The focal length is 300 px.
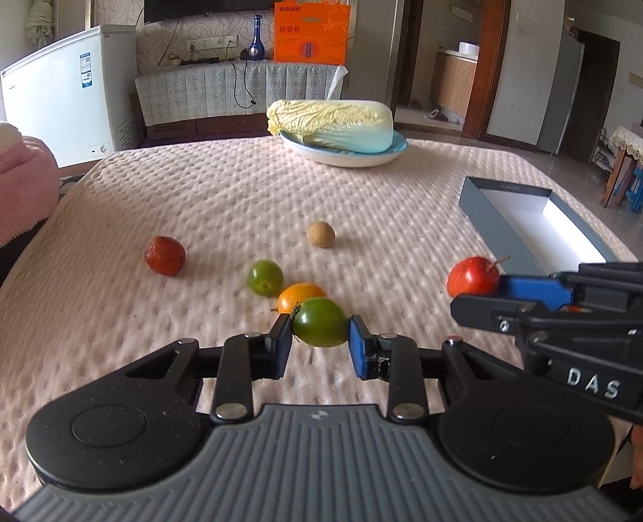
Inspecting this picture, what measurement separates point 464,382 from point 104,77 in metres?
1.746

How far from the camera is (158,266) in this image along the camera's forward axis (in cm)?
21.8

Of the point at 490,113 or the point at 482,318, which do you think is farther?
the point at 490,113

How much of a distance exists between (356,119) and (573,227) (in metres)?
0.351

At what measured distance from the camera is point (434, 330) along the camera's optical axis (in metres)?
0.208

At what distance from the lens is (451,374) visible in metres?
0.078

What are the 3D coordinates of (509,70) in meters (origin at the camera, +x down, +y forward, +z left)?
(-1.596, 1.891, -1.666)

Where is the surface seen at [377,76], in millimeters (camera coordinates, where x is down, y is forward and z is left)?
(-1255, 1856, -409)

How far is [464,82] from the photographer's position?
2.461 metres

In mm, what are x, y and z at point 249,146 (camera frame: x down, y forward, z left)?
(-168, 450, 113)

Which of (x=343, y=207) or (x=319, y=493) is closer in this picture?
(x=319, y=493)

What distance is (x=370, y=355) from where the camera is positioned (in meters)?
0.104

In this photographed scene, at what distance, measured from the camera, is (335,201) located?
1.111ft

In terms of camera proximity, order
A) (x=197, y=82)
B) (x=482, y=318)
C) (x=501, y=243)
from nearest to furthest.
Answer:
(x=482, y=318), (x=501, y=243), (x=197, y=82)

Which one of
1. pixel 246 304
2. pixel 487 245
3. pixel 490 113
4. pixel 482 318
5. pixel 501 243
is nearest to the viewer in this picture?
pixel 482 318

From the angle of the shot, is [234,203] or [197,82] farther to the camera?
[197,82]

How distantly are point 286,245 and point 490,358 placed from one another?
0.214 meters

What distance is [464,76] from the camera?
8.021 feet

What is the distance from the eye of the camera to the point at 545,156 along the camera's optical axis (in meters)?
2.490

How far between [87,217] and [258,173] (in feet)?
0.766

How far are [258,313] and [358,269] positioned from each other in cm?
9.4

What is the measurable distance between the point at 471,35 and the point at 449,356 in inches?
160.58

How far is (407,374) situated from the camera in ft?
0.249
